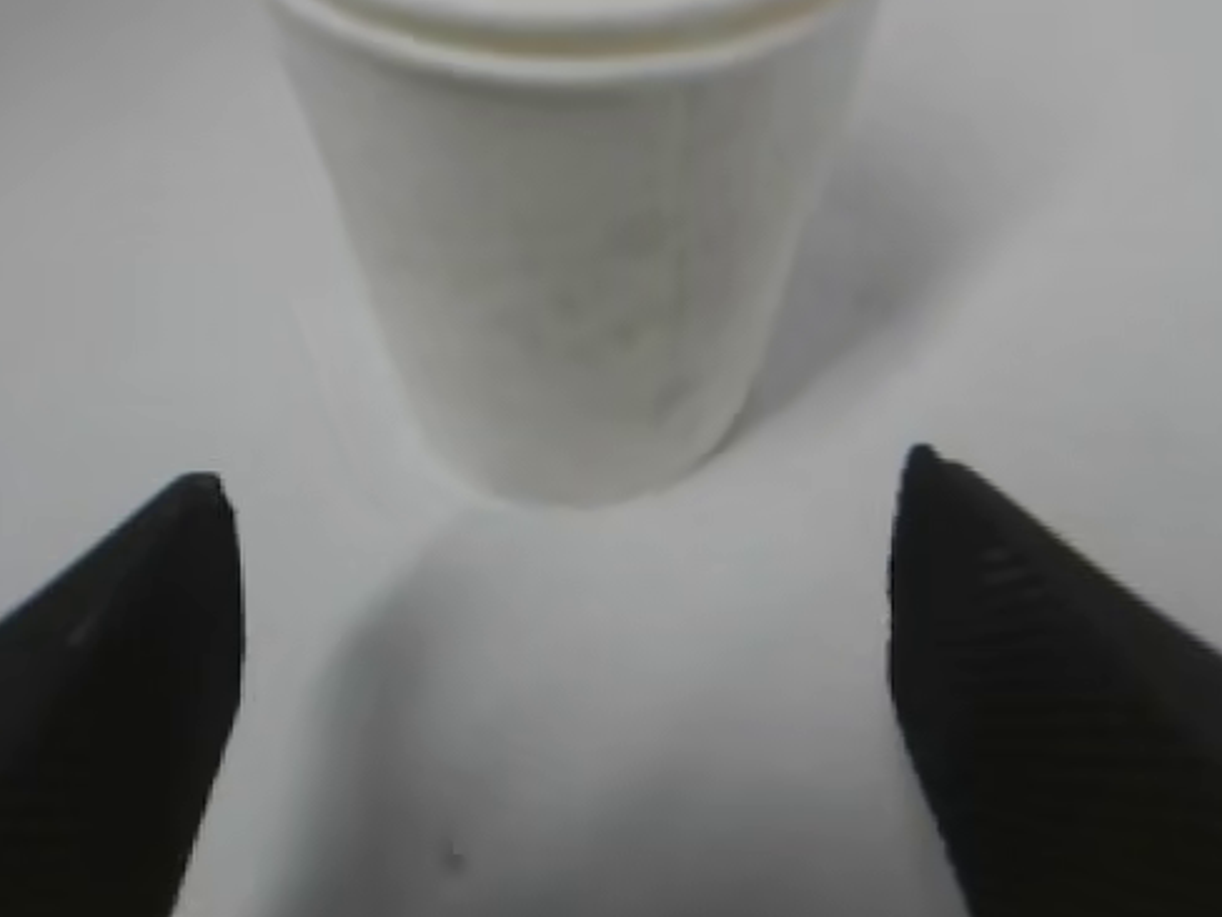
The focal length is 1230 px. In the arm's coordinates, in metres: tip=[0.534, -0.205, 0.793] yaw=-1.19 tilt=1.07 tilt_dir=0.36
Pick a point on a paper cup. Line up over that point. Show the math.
Paper cup: pixel (577, 209)
Going straight down, the gripper lands at: (555, 688)
Offset right in the picture ≈ 0.001 m
Offset up in the picture ≈ 0.027 m
Picture right, in the arm's axes = (cos(yaw), sin(yaw)) = (cos(-1.19), sin(-1.19)) = (0.372, -0.928)
Picture up, in the arm's axes = (-sin(yaw), cos(yaw)) = (0.928, 0.372)
Move = offset right × picture right + offset up × picture up = 0.001 × (0.372, -0.928) + 0.027 × (0.928, 0.372) = (0.025, 0.009) m
Goal = tip + move = (0.534, -0.205) + (0.025, 0.009) = (0.559, -0.196) m
Length of the move = √(0.025² + 0.009²) = 0.027 m
Already lined up (within 0.02 m)? 0.027 ≥ 0.02, so no
